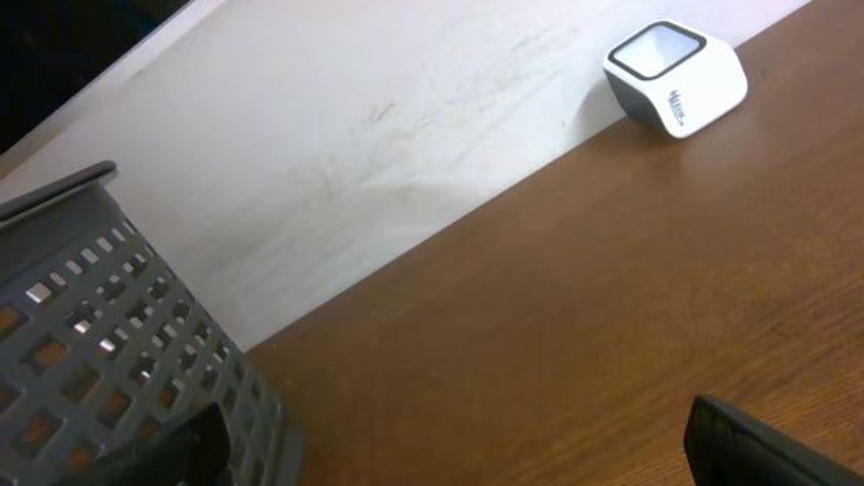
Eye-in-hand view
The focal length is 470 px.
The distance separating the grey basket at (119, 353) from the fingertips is 27.3 centimetres.
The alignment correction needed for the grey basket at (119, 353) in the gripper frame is 20.4 centimetres left and 10.1 centimetres down.
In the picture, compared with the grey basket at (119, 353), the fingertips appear lower.
